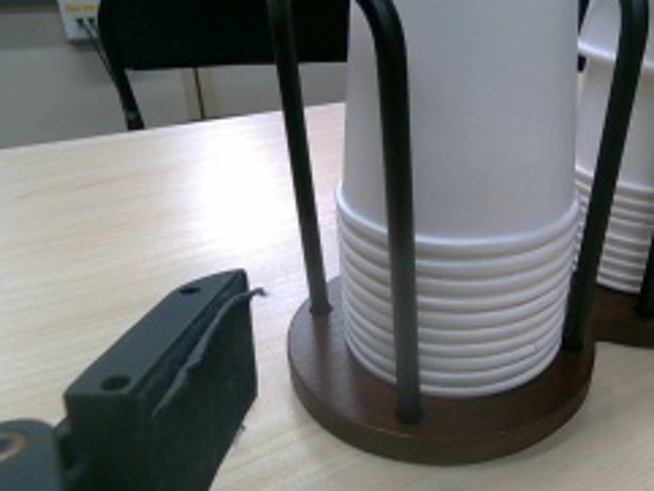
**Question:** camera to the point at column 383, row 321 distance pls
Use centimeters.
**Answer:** 17.5 centimeters

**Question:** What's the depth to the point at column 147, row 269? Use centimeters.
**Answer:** 28.6 centimeters

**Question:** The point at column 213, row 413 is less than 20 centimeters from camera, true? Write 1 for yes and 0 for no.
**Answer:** 1

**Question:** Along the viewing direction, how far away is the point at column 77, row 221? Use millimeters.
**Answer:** 341 millimeters

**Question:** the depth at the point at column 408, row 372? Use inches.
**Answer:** 6.3 inches

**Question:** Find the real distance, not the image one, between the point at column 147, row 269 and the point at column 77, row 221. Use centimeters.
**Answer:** 7.9 centimeters

